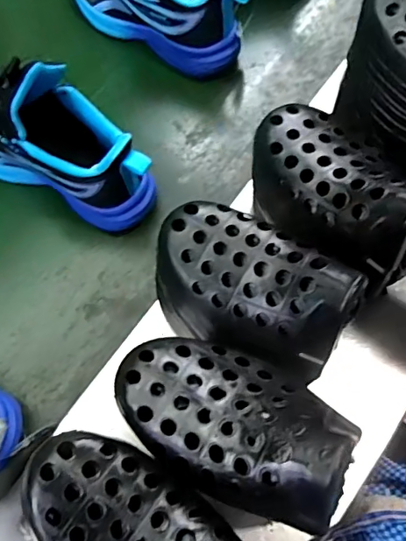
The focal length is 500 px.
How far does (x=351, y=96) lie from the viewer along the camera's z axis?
46.7 centimetres

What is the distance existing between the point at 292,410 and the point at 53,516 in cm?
14.5

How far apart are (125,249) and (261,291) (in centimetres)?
21.3

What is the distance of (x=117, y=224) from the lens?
0.504 meters

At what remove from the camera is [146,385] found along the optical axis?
0.952 ft

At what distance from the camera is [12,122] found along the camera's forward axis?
42.1 centimetres

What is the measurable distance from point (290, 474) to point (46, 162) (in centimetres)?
33.2

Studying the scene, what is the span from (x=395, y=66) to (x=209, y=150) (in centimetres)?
21.9

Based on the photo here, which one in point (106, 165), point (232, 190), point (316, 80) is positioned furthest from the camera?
point (316, 80)

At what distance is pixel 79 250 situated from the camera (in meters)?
0.527

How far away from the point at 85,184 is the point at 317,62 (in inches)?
13.09

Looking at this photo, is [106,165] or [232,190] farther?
[232,190]

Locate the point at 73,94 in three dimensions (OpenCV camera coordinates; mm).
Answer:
(-118, -159, 457)

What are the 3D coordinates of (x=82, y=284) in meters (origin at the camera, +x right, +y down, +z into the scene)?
(-0.124, 0.015, 0.506)

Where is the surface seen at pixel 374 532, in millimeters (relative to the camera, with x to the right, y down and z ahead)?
(128, 196, 370)

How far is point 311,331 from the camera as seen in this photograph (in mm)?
338

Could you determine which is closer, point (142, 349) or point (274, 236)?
point (142, 349)

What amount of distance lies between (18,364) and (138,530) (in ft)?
0.875

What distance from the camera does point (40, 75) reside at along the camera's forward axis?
1.394 feet

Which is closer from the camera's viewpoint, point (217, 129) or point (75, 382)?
point (75, 382)

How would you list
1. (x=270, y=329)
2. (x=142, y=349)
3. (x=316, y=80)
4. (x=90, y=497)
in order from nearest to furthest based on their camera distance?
(x=90, y=497), (x=142, y=349), (x=270, y=329), (x=316, y=80)

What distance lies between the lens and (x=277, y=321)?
1.137ft

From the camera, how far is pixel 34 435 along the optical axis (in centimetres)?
41.8
